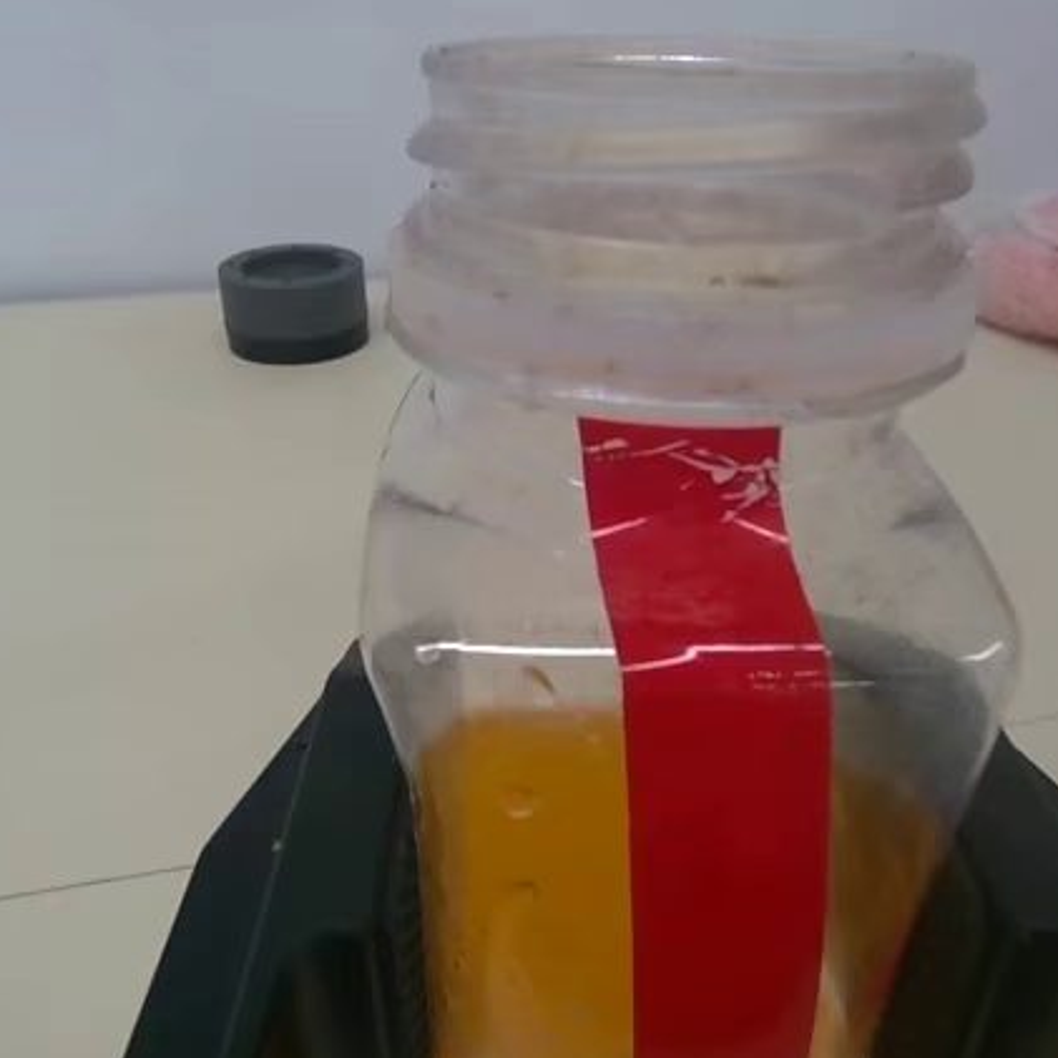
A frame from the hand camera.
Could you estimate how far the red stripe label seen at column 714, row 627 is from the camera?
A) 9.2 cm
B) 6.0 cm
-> B) 6.0 cm
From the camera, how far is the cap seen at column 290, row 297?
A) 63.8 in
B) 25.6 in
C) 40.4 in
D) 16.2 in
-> D) 16.2 in
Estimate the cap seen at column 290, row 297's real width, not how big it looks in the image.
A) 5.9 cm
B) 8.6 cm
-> A) 5.9 cm
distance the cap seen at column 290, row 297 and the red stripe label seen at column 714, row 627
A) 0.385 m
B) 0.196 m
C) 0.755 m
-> A) 0.385 m
